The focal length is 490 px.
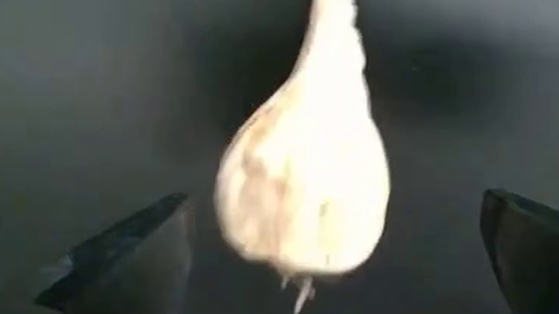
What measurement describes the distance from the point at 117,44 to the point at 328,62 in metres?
0.063

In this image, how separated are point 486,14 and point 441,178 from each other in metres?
0.050

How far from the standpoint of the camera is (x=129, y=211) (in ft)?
0.533

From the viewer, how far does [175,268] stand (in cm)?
9.5

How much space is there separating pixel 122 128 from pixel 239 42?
46 mm

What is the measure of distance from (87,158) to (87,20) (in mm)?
44

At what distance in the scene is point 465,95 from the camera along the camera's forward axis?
0.447 feet

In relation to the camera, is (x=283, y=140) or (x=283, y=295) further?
(x=283, y=295)

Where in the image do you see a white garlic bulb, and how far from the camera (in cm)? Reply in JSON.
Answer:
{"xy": [307, 181], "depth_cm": 10.9}

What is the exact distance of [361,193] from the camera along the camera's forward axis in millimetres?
113

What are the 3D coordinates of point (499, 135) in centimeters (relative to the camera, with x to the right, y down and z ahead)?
(6.5, -0.6, 14.0)

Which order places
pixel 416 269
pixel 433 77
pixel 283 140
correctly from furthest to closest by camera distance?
1. pixel 416 269
2. pixel 433 77
3. pixel 283 140

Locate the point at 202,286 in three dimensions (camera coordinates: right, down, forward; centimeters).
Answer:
(-2.6, 4.4, 17.2)

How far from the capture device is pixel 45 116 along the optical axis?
0.151 meters

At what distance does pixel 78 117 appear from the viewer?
151 mm

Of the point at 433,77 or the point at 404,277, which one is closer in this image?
the point at 433,77

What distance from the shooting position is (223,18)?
13.4 centimetres

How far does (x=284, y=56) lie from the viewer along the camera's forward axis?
0.137 m
